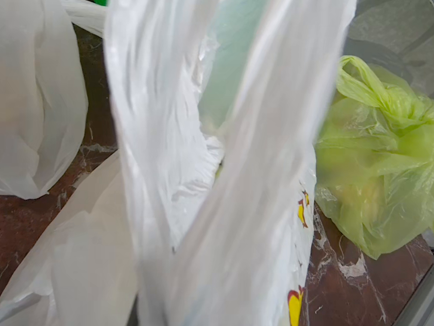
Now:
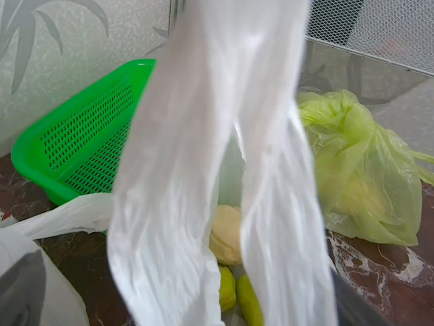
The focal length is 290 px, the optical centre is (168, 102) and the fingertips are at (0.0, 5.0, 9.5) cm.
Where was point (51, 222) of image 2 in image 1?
[91, 16]
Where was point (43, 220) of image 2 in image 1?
[86, 8]
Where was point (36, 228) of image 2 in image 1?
[77, 11]
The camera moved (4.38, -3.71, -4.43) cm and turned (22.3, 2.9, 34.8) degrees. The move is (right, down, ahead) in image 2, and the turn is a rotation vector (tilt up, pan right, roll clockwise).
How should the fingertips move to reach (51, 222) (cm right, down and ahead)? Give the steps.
Match in image 1: (91, 16)
Lens distortion: small, but non-square pixels can throw off triangulation
Depth by eye ≈ 29.6 cm
Right of the camera ≈ -12.0 cm
Down from the camera ≈ 11.5 cm
Offset = (right, down, depth) − fingertips = (-12.0, 11.5, 29.6) − (0.0, 5.0, 9.5) = (-12.0, 6.5, 20.1) cm
Between the fingers? no
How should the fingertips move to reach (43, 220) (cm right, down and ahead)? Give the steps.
Match in image 1: (86, 8)
Lens distortion: small, but non-square pixels can throw off triangulation
Depth by eye ≈ 29.5 cm
Right of the camera ≈ -12.8 cm
Down from the camera ≈ 11.2 cm
Offset = (right, down, depth) − fingertips = (-12.8, 11.2, 29.5) − (0.0, 5.0, 9.5) = (-12.8, 6.2, 20.0) cm
Between the fingers? no
